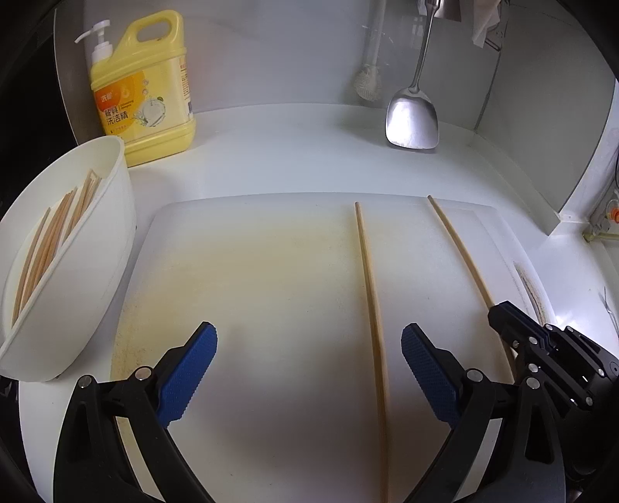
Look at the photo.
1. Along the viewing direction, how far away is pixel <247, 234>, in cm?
17.7 centimetres.
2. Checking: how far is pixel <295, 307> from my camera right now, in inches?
5.7 inches.
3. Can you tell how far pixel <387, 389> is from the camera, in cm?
11.5 centimetres.
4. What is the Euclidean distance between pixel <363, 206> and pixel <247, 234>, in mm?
103 millimetres.
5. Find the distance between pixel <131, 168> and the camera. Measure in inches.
10.3 inches.
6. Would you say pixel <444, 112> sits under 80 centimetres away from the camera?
Yes.
